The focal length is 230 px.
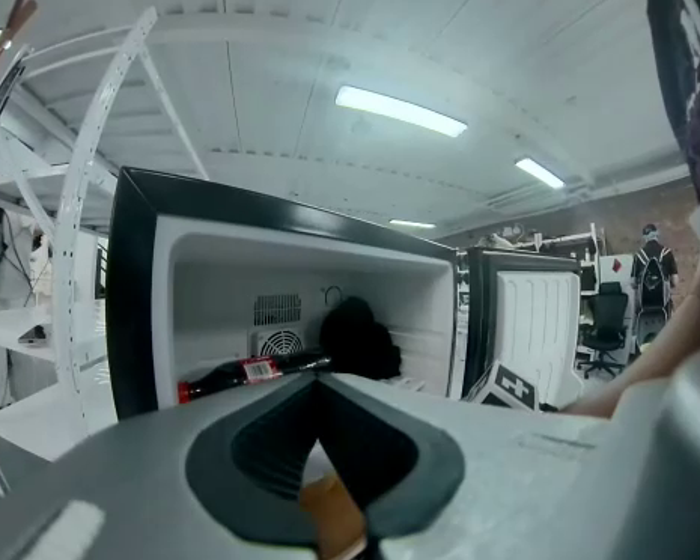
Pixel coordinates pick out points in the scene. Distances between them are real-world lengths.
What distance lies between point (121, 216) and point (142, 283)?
0.109 ft

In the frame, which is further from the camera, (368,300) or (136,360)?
(368,300)

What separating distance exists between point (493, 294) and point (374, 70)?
2.044 metres

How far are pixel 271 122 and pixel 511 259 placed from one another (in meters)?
2.648

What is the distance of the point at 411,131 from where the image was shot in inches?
90.78

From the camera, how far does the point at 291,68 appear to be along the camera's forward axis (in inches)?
53.60

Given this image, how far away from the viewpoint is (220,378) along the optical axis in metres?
0.233

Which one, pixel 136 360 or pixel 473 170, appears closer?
pixel 136 360

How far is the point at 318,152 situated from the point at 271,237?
3145mm

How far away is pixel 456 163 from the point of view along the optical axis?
2.971 m

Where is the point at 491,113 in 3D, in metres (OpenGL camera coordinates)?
(1.537, 1.660, -1.861)

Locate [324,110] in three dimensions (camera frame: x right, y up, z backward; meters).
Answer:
(-0.208, 1.721, -1.937)

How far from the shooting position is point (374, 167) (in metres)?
3.203

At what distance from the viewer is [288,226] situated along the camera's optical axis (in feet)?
0.444

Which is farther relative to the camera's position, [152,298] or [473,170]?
[473,170]

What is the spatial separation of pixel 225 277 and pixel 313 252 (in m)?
0.191

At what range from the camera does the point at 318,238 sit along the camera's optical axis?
0.509 feet

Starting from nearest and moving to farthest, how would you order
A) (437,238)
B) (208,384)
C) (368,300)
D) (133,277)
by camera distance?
(133,277)
(208,384)
(368,300)
(437,238)

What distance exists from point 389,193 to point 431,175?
90.5 centimetres

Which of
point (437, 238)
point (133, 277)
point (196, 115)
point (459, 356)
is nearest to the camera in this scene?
point (133, 277)

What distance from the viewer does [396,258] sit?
232mm

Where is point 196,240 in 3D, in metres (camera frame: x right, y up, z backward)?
(-0.081, 0.021, -0.102)

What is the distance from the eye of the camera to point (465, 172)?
3.203 m
